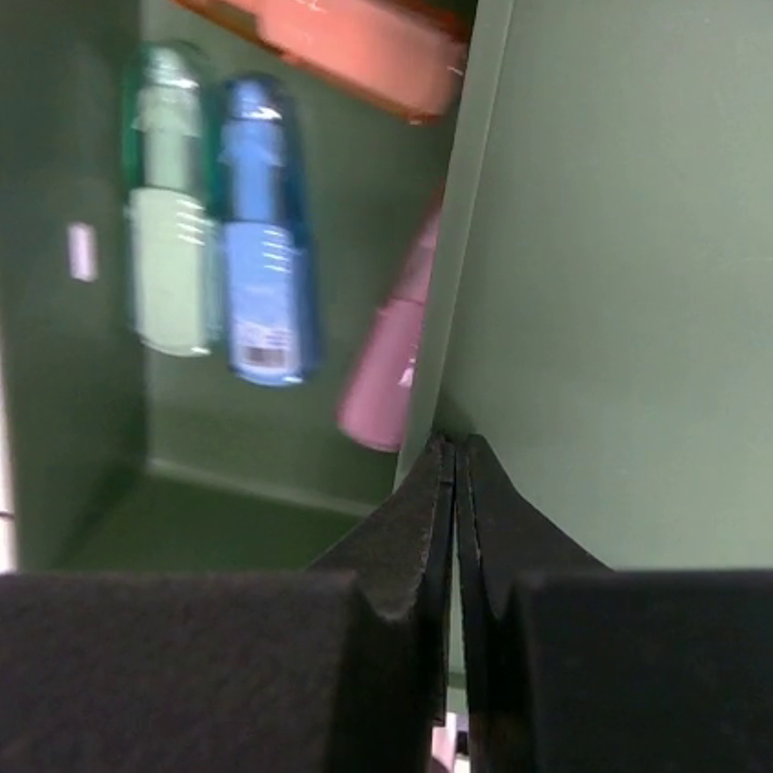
Operator: How wide should I open the fingers to get around the blue marker at pixel <264, 237>? Round it.
Robot: 2 cm
Operator: What is the length of the blue marker at pixel <264, 237> at its widest or tallest, whichever is longer? Round it.
Robot: 9 cm
Operator: How do the green tray at pixel <737, 337> and the pink marker at pixel <330, 26> compare, which is closer to the camera?
Robot: the green tray
